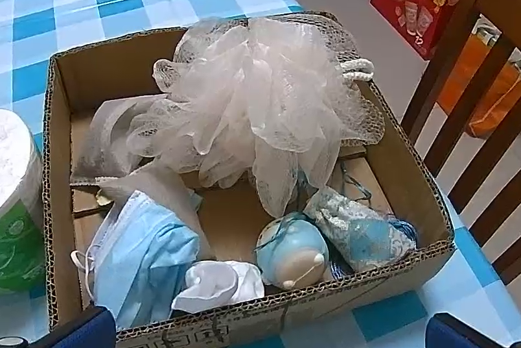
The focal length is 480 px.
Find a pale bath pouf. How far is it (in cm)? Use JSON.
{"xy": [264, 102], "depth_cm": 27.9}
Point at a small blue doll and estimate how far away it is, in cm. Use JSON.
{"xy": [293, 254], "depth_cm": 30.0}
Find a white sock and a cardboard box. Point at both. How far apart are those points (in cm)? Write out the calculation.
White sock: pixel (218, 287), depth ≈ 25.4 cm
Cardboard box: pixel (264, 316), depth ≈ 27.7 cm
Gap across the image ≈ 3.2 cm
Depth gap = 27.7 − 25.4 = 2.3 cm
Total distance = √(gap across the image² + depth gap²) = √(3.2² + 2.3²) = 3.9 cm
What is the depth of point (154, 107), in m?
0.312
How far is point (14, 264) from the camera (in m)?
0.296
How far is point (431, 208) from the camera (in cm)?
31.9
